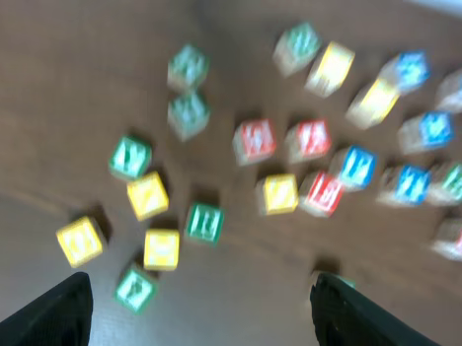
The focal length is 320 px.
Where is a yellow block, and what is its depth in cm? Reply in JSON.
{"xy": [163, 238], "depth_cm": 28.5}
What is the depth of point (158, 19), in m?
0.34
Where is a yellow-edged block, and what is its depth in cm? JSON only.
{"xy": [279, 187], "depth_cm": 30.5}
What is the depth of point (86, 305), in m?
0.09
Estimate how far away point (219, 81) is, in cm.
34.3
